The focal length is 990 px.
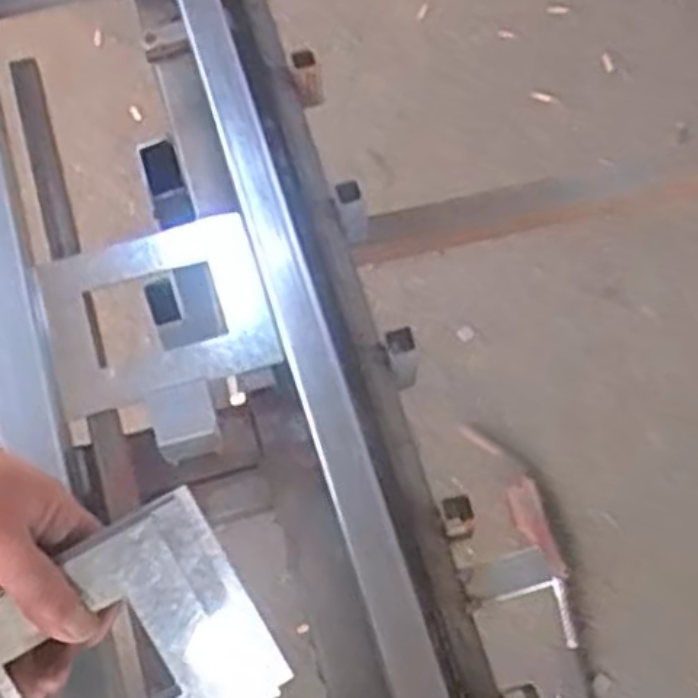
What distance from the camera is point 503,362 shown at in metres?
1.50

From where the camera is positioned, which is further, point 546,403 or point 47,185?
point 546,403

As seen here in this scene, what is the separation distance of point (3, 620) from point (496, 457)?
1.03 meters

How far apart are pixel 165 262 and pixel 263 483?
0.569 ft

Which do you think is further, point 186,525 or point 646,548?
point 646,548

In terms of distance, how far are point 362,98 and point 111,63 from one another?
432 millimetres

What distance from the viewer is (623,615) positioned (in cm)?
134.9

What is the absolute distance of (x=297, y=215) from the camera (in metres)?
0.71

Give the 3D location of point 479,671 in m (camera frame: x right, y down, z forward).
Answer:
(0.079, 0.194, 0.591)

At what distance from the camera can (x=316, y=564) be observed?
2.086ft

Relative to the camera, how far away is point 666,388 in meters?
1.48

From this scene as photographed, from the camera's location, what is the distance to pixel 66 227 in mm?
703

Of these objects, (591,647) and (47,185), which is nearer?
(47,185)

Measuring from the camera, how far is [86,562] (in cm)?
47.5

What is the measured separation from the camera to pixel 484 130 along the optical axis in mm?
1697

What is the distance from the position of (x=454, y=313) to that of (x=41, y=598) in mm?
1127

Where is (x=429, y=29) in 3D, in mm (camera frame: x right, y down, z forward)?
(140, -556, 1786)

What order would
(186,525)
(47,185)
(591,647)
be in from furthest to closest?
(591,647)
(47,185)
(186,525)

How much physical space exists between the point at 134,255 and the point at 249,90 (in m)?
0.15

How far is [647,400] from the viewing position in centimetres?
147.2

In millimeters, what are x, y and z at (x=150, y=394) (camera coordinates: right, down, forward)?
(-132, 30, 656)

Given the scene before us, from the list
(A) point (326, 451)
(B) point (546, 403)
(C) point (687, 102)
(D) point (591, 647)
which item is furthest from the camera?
(C) point (687, 102)

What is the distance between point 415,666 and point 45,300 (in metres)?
0.35
